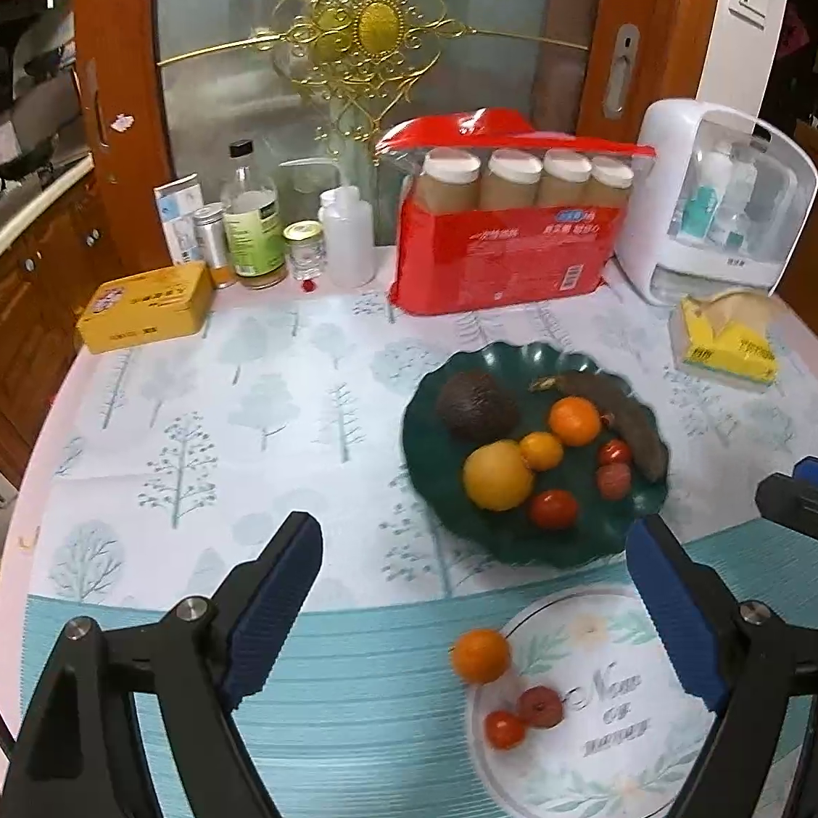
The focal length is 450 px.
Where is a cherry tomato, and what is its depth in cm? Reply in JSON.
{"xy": [553, 510], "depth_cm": 32.8}
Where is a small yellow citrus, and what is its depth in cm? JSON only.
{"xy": [497, 480], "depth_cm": 32.3}
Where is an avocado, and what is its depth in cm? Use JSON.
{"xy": [473, 405], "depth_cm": 35.7}
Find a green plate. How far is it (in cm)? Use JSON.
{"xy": [433, 454], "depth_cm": 37.1}
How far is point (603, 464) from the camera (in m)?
0.374
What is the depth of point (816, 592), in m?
0.307
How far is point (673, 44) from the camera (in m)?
0.441
